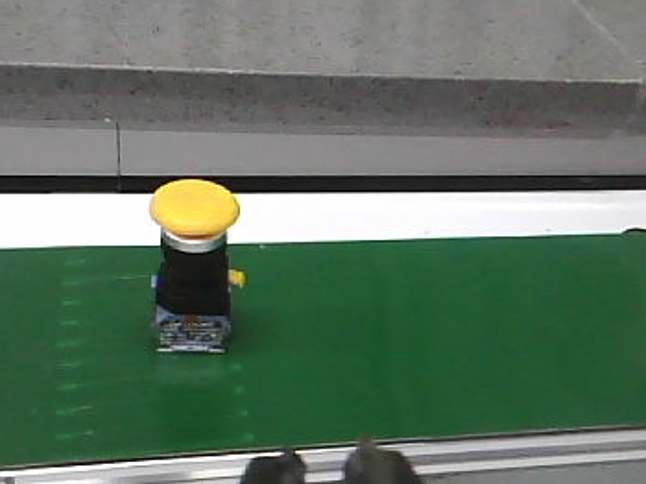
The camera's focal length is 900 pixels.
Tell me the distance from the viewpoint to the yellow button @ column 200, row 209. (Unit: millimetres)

386

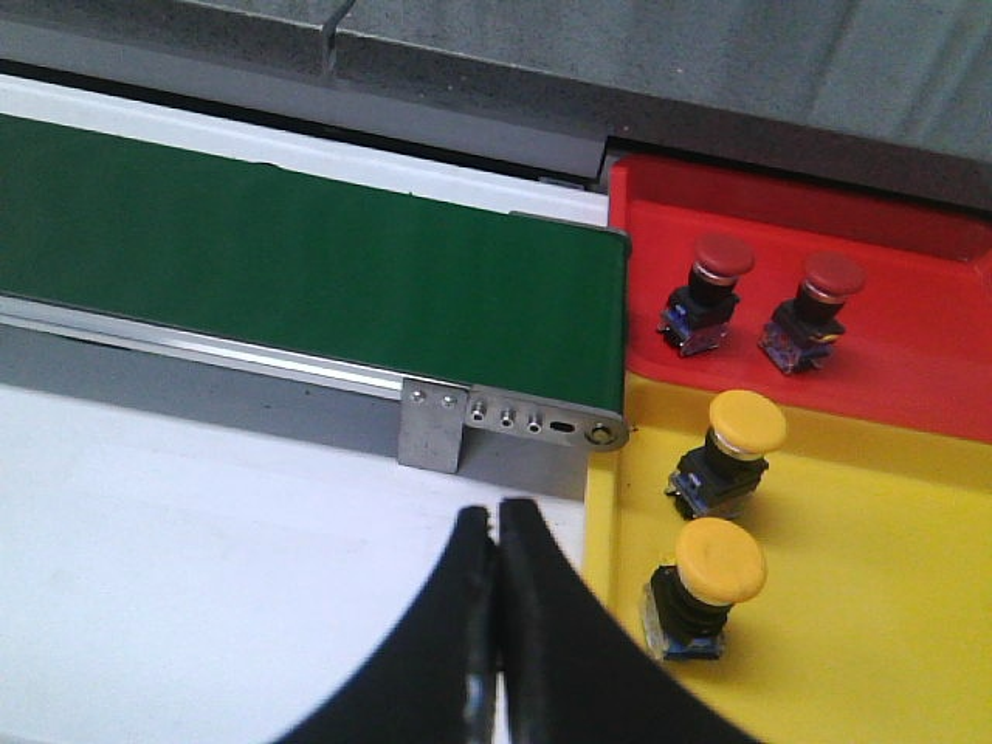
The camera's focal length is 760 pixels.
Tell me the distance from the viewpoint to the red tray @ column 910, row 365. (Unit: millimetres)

527

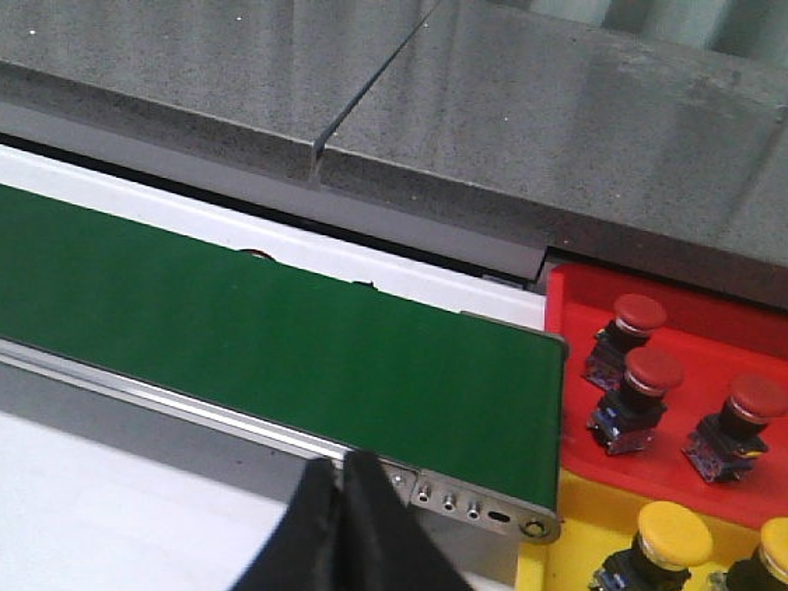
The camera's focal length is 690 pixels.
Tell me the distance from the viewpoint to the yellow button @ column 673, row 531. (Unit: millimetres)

361

